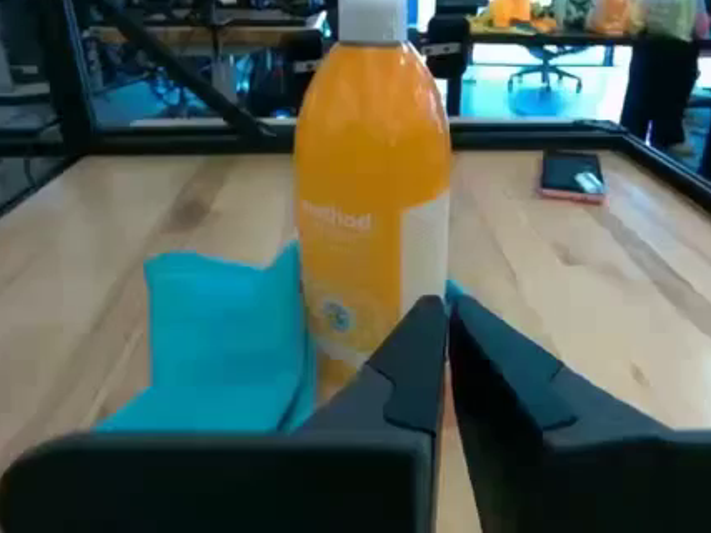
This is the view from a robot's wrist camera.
The along-axis distance from the fingertips to the turquoise microfiber cloth at (233, 358) works out to 0.192 meters.
For the fingertips to be even with the orange spray bottle at (373, 159), the arm must advance 0.156 meters.
The side-to-side move that centers the gripper on the turquoise microfiber cloth at (233, 358) is 0.122 meters left.
To reach the orange spray bottle at (373, 159), the hand has to go left.
